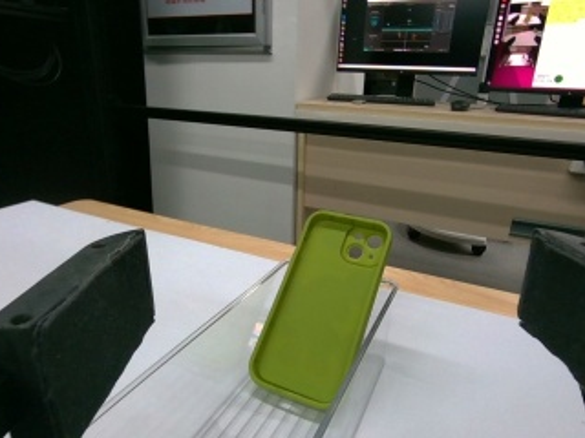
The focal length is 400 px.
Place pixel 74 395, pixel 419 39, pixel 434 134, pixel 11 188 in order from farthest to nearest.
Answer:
pixel 419 39 > pixel 11 188 > pixel 434 134 > pixel 74 395

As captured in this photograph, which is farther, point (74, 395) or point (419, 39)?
point (419, 39)

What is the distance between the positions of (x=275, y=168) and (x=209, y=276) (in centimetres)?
121.1

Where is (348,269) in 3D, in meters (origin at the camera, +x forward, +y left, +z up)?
(0.323, -0.046, -0.041)

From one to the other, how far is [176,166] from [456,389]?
1.75 meters

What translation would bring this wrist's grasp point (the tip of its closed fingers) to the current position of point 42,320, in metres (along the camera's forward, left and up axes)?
(-0.053, 0.048, -0.009)

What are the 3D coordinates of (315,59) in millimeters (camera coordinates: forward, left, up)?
(1594, -94, 645)

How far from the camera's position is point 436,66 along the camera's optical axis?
1.62 metres

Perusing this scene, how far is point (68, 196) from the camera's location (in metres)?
1.55

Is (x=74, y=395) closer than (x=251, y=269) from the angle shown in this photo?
Yes

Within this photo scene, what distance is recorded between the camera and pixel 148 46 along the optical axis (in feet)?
5.52

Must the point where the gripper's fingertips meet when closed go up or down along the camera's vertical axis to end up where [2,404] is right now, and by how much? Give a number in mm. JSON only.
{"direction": "down", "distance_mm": 20}

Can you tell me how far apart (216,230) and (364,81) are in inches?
73.23

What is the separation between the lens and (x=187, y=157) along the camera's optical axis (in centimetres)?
182.6

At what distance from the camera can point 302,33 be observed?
4.777ft

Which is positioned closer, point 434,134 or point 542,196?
point 434,134

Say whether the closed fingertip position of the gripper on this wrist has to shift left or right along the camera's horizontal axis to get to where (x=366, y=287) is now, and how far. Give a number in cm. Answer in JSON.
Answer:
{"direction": "right", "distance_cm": 4.7}

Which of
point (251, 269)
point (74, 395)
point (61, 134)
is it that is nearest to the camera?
point (74, 395)

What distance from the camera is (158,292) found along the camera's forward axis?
426 mm

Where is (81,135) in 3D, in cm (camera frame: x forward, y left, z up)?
(155.3, 81.9, 32.3)

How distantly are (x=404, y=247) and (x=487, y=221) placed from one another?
716 mm

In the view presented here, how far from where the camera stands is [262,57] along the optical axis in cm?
148.3

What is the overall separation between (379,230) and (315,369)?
4.84 inches

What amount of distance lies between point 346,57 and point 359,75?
1.416 feet

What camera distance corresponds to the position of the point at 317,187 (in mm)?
1619

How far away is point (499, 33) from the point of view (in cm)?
148.4

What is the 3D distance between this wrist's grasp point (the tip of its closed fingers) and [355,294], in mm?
209
